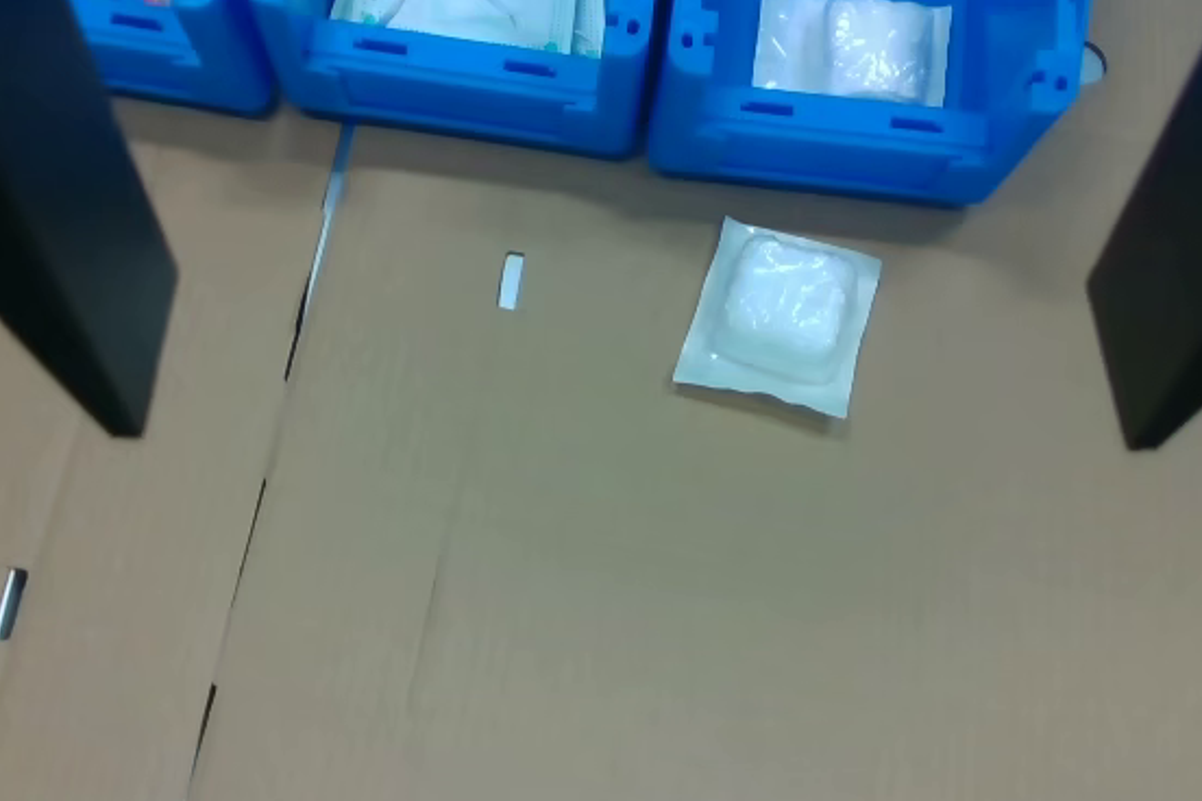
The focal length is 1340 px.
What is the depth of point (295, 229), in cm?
57.5
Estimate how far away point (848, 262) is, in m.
0.551
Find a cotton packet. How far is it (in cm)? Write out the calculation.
Pixel: (780, 323)
Opposite edges: (701, 300), (860, 338)
Size in pixels = √((860 − 701)² + (338 − 300)²) = 163 px
True size ≈ 6.8 cm
Distance = focal length × true size ÷ size in pixels = 1340 × 6.8 ÷ 163 = 55.9 cm
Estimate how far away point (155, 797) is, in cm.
48.7
